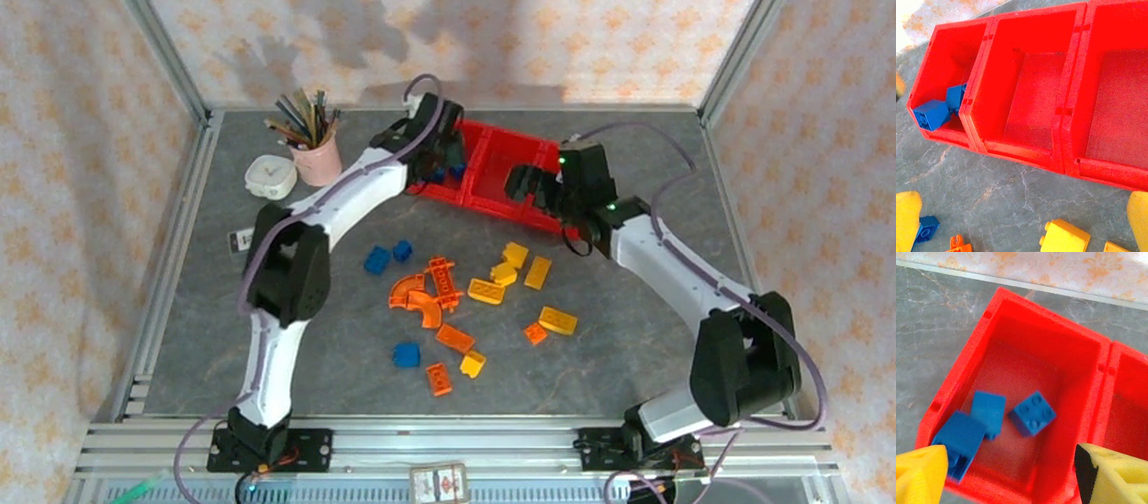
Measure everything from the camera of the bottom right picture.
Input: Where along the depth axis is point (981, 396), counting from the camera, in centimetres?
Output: 19.9 centimetres
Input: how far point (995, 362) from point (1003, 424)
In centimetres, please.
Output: 7.4 centimetres
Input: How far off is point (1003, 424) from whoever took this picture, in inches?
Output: 9.0 inches
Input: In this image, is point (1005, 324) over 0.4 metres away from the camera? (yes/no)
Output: no
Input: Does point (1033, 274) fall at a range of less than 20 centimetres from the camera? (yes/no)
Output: no
